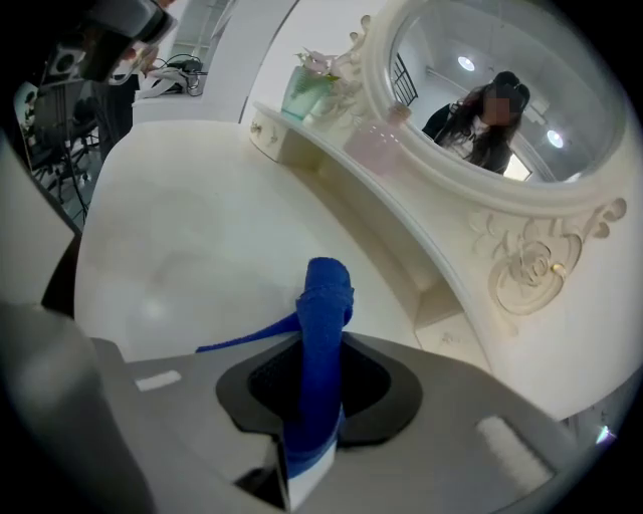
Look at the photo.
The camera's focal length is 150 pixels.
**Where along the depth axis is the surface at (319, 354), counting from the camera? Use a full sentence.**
The surface at (319, 354) lies at roughly 7.8 cm from the camera.

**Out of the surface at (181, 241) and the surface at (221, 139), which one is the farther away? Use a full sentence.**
In terms of distance to the camera, between the surface at (181, 241) and the surface at (221, 139) the larger belongs to the surface at (221, 139).

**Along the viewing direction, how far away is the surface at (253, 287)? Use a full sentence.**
The estimated depth of the surface at (253, 287) from the camera is 12.2 cm.

